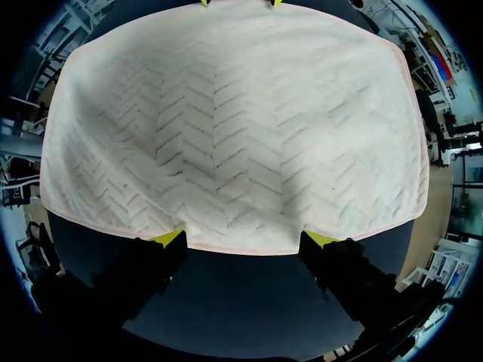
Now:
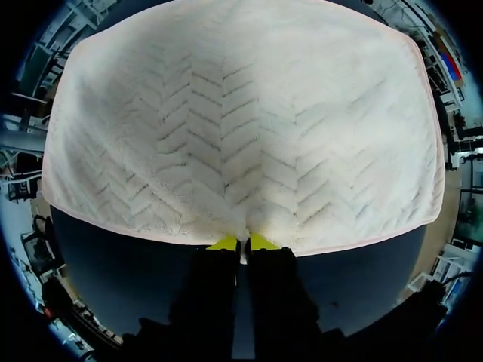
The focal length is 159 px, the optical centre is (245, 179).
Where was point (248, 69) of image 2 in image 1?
[237, 83]
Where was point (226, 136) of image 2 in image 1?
[217, 145]
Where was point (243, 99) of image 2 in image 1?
[232, 111]
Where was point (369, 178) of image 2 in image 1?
[350, 179]
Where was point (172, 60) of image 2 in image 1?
[167, 73]
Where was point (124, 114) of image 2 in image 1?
[122, 123]
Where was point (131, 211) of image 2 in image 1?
[129, 214]
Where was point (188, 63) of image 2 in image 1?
[182, 77]
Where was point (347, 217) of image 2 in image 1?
[330, 215]
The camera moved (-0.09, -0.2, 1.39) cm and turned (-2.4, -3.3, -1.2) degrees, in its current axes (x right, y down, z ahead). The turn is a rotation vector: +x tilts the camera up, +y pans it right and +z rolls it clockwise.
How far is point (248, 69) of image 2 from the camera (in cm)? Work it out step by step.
In image 1: (237, 83)
Lens distortion: too large to triangulate
Estimated depth: about 11.0 cm
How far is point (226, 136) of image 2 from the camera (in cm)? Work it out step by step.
In image 1: (217, 145)
Lens distortion: small
With the camera's turn undone = (217, 145) rotated by (2.4, 3.3, 1.2) degrees = (227, 138)
Parallax in y = 138 - 136 = 2 px, too small to triangulate
Estimated depth: about 11.1 cm
